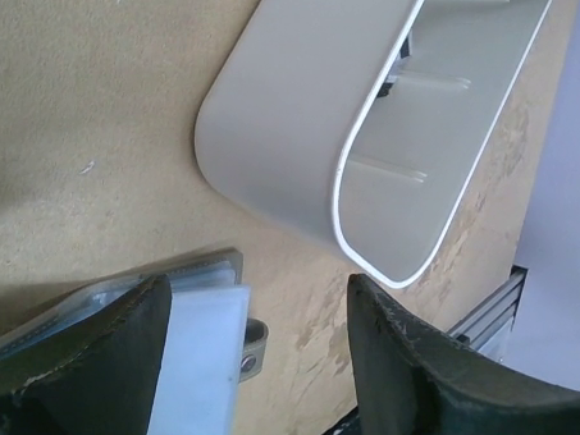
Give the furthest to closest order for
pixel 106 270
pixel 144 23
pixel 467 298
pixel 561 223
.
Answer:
pixel 561 223
pixel 467 298
pixel 106 270
pixel 144 23

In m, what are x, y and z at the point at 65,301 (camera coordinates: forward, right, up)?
(0.179, -0.081, -0.030)

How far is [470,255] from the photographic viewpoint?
53.2cm

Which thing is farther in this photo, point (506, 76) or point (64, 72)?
point (506, 76)

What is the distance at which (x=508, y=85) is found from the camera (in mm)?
241

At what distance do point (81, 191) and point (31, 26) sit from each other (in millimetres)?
57

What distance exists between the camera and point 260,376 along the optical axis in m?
0.301

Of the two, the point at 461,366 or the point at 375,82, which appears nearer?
the point at 461,366

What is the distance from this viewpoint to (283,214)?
179 millimetres

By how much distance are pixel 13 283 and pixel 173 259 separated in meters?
0.067

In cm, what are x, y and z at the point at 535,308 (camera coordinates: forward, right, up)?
(70.5, 34.6, -12.9)

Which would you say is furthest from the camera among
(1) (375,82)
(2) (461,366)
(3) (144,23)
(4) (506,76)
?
(4) (506,76)

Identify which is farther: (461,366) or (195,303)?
(195,303)

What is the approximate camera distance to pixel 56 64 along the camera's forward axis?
158 mm

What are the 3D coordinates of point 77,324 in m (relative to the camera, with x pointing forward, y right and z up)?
(0.101, -0.043, -0.022)

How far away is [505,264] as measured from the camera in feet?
2.128

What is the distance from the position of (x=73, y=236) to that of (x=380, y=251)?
0.139 meters

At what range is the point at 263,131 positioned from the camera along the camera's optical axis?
174 millimetres

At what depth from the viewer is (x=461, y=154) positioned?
0.242 m

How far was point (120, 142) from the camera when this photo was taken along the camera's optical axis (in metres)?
0.184

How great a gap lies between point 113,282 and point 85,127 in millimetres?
63

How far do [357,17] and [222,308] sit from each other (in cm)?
13.1

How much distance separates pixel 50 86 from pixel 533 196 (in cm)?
64.6
